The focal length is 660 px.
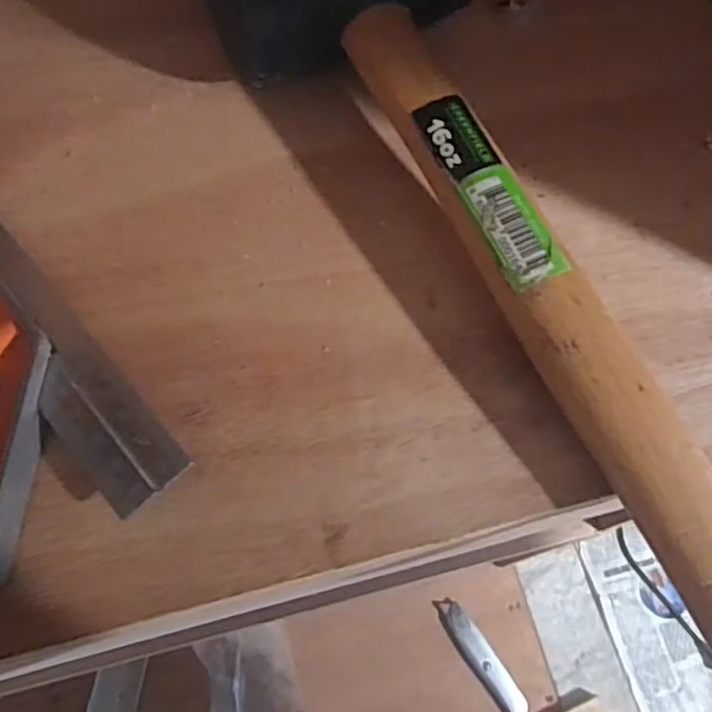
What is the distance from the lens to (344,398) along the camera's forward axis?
207 mm

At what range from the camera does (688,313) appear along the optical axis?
0.721ft

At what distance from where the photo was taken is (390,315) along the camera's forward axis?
8.58 inches

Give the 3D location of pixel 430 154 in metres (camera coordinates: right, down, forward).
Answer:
(0.024, -0.064, 0.208)

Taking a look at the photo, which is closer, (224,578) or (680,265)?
(224,578)

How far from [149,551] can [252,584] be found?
1.22 inches

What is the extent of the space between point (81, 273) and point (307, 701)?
0.72 m

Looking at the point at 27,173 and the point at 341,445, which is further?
the point at 27,173

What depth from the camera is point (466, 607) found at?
0.85 m

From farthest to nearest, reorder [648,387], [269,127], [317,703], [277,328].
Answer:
1. [317,703]
2. [269,127]
3. [277,328]
4. [648,387]

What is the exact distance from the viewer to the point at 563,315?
7.52 inches

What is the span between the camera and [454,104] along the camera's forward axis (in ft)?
0.70

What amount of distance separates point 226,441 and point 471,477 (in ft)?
0.24

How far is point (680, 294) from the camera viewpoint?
22.2 cm

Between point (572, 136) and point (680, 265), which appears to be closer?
point (680, 265)

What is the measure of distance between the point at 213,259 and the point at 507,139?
119 millimetres

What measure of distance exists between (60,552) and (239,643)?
2.258 ft

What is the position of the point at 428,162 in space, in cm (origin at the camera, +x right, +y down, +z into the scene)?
(2.3, -6.2, 20.9)

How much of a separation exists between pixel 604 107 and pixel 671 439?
0.14 meters

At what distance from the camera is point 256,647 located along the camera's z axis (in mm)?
810

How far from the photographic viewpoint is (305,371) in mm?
210

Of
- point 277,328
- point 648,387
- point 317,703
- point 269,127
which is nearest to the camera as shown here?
point 648,387

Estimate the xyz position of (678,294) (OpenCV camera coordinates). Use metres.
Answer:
(0.109, -0.021, 0.222)
